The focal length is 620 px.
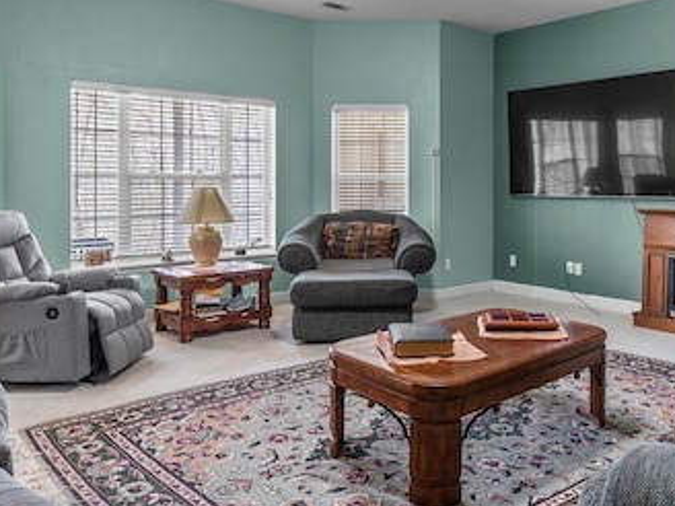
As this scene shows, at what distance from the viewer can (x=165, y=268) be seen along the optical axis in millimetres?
5128

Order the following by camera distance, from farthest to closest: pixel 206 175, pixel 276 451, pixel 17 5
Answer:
1. pixel 206 175
2. pixel 17 5
3. pixel 276 451

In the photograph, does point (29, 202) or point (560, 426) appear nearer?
point (560, 426)

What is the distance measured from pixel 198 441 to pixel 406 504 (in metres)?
1.06

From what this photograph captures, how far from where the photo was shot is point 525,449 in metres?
2.63

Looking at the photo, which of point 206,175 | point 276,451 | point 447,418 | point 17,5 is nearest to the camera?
point 447,418

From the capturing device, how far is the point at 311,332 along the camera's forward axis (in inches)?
176

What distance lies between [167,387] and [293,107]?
3098mm

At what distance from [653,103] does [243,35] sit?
11.8 ft

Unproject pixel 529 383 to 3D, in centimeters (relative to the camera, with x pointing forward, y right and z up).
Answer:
(245, 77, -52)

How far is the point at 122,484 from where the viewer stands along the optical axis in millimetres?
2586

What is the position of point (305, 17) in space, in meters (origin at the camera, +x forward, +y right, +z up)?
(5.78, -0.28, 2.23)

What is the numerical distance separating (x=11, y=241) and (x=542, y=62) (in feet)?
15.0

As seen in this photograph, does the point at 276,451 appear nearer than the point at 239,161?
Yes

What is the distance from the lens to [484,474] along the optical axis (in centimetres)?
246

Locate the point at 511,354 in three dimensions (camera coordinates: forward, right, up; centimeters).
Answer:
(249, 71, -41)

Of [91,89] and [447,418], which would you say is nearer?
[447,418]

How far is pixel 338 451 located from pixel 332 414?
150 mm

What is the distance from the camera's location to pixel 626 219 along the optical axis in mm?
5131

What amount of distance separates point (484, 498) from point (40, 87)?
13.8ft

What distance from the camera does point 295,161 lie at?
5966 mm

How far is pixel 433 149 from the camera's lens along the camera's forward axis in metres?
5.79

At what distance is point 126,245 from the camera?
17.7ft
